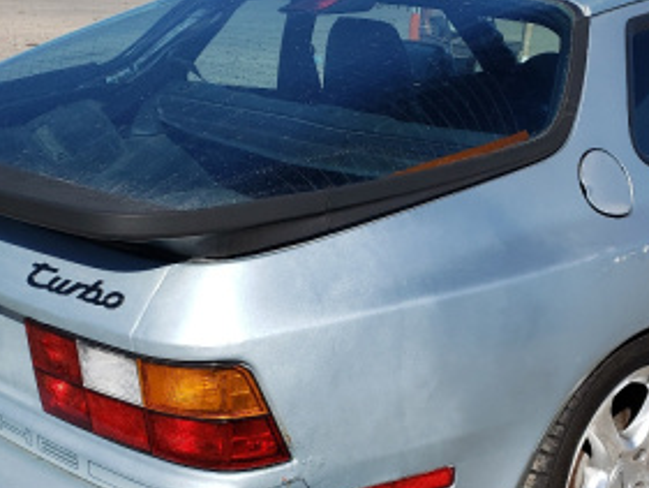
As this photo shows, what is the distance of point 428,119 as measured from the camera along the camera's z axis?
8.06 feet

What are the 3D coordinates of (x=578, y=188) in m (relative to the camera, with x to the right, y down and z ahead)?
(0.53, -0.12, 2.35)

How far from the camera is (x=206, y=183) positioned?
2177 mm

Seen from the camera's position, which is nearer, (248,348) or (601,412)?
(248,348)

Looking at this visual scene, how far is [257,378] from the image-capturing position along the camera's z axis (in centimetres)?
191

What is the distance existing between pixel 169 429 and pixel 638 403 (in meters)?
1.24

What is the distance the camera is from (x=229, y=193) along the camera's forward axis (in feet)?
6.98

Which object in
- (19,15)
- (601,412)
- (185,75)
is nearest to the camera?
(601,412)

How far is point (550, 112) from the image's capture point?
2438 millimetres

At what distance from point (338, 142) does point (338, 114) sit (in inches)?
6.5

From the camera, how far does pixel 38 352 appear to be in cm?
216

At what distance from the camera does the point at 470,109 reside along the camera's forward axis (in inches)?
97.5

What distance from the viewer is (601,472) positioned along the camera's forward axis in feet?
8.30

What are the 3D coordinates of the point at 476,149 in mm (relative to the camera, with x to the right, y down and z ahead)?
(310, -192, 2309)

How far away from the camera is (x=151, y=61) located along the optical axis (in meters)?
3.03

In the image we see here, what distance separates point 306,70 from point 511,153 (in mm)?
701

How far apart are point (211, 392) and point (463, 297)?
50 centimetres

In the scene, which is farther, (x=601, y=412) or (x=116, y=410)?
(x=601, y=412)

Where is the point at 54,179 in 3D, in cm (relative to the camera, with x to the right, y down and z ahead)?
(-51, -12, 221)

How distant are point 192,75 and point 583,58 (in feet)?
3.21

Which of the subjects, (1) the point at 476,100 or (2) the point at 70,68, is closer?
(1) the point at 476,100

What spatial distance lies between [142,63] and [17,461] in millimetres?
1193

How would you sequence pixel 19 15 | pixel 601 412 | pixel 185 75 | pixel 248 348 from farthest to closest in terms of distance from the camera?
pixel 19 15 > pixel 185 75 > pixel 601 412 > pixel 248 348
